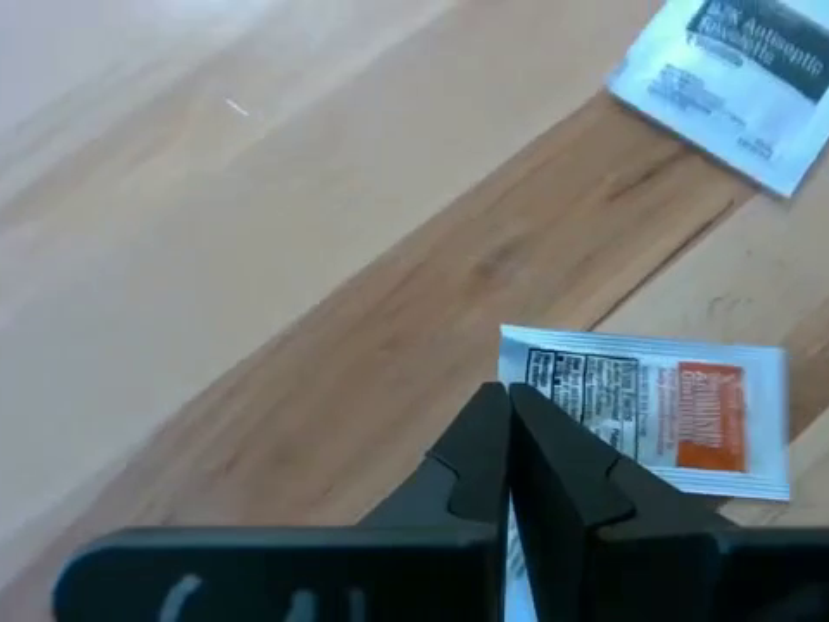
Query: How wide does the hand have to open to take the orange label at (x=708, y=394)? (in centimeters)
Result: 1.5 cm wide.
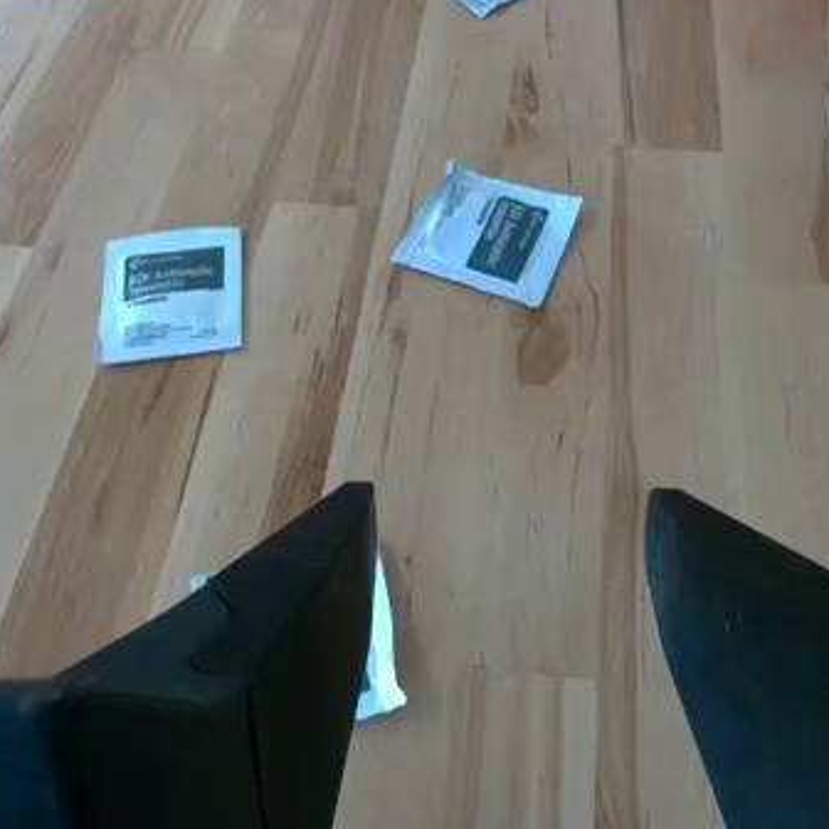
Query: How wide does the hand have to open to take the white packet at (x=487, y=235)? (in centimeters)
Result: 5.8 cm wide.
